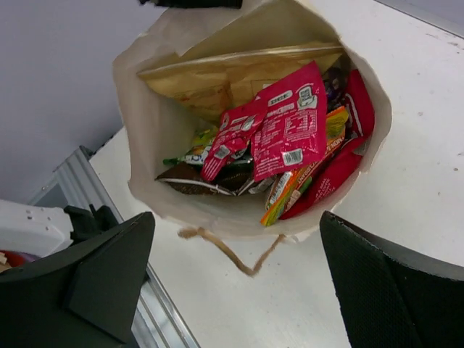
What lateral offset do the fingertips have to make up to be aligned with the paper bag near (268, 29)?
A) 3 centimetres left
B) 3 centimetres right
B)
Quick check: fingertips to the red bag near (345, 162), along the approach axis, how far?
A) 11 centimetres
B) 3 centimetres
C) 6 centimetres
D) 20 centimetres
A)
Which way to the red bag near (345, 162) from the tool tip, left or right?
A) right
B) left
A)
